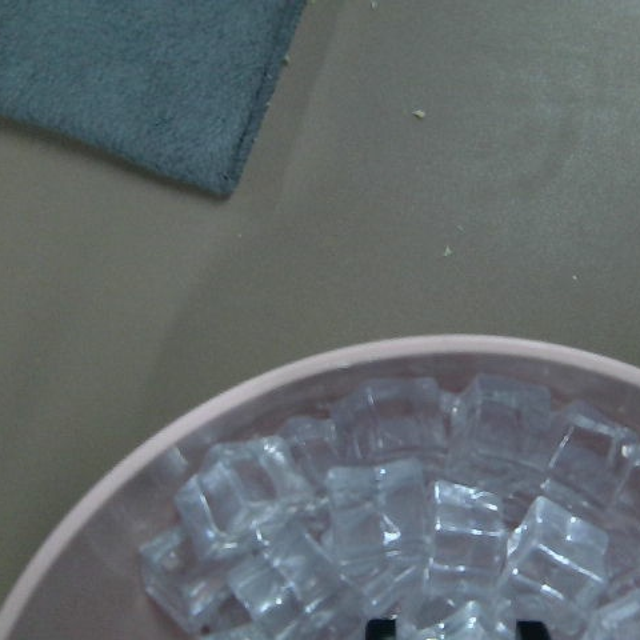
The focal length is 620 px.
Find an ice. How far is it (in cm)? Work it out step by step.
Position in the image: (554, 576)
Opposite edges: (509, 557), (605, 585)
Size in pixels = √((605 − 509)² + (585 − 557)²) = 100 px
Actual size ≈ 2.6 cm
Distance from the camera = focal length × actual size / size in pixels = 620 × 2.6 / 100 = 16.1 cm
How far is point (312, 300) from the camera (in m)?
0.219
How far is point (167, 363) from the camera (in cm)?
21.7
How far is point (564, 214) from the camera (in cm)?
22.2
